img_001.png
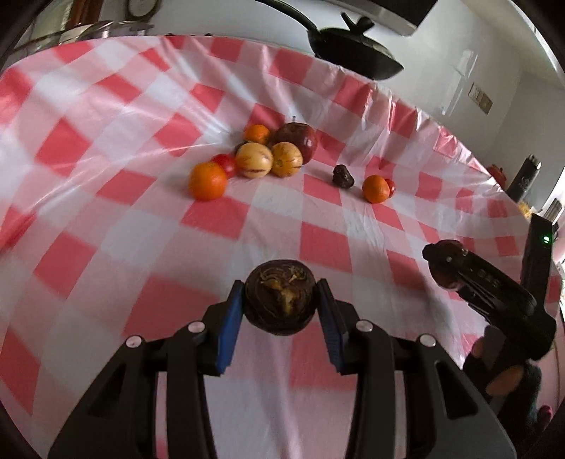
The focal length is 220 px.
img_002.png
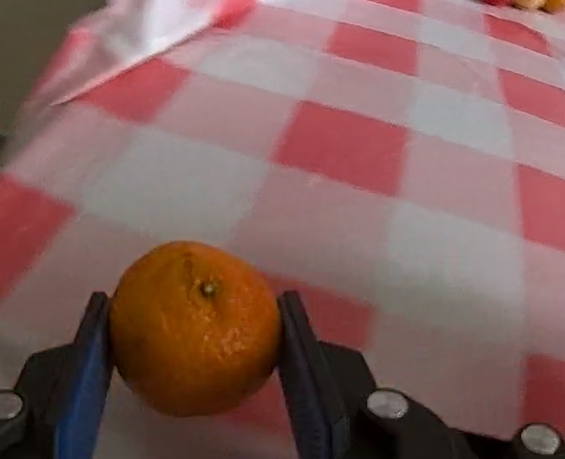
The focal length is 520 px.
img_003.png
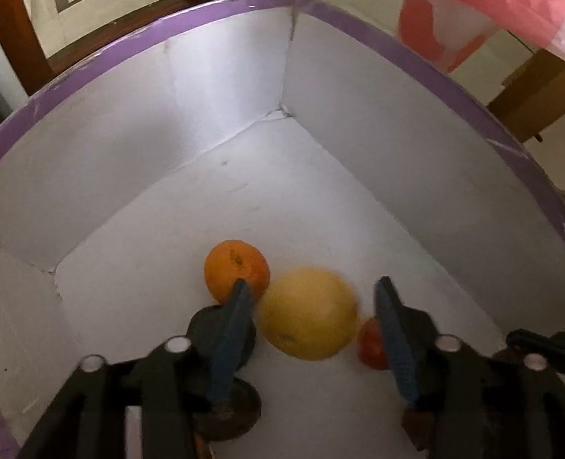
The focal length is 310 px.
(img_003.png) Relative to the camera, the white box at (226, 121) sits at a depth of 21.9 cm.
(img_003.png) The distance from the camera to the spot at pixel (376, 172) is 21.0 cm.
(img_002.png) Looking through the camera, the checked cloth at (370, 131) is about 24.6 cm away.
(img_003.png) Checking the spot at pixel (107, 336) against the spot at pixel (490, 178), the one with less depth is the spot at pixel (490, 178).
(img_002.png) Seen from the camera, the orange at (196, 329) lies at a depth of 9.9 cm.
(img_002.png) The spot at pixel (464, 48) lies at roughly 33.6 cm from the camera.
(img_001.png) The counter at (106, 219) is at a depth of 15.5 cm.
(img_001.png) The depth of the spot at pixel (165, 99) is 22.3 cm.
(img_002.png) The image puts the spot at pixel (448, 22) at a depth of 36.8 cm.
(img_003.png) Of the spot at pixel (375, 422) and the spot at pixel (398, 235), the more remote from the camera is the spot at pixel (398, 235).
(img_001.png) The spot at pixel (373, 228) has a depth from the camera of 27.3 cm.
